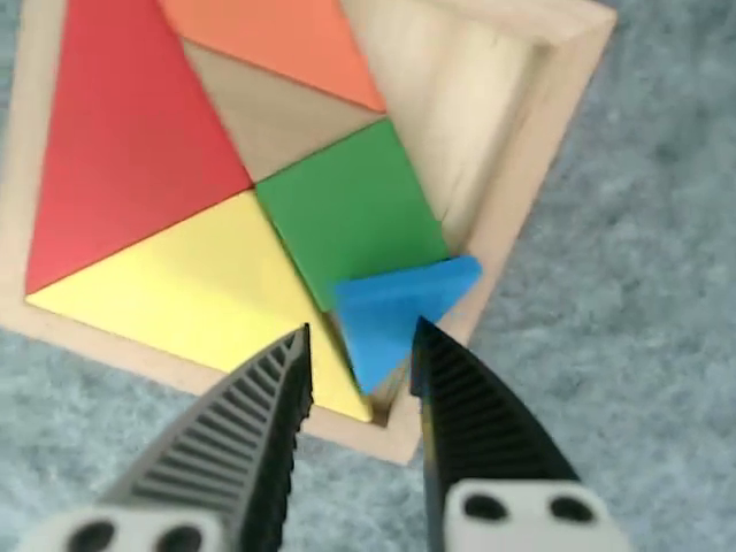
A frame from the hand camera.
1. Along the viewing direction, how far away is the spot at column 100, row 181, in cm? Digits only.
11.8
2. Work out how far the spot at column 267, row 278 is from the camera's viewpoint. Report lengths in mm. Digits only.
125
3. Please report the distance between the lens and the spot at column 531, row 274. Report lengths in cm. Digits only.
11.9
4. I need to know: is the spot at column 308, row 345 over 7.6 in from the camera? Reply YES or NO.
NO.
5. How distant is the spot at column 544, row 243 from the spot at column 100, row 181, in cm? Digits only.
10.0
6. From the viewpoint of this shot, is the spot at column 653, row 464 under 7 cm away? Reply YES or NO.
NO.
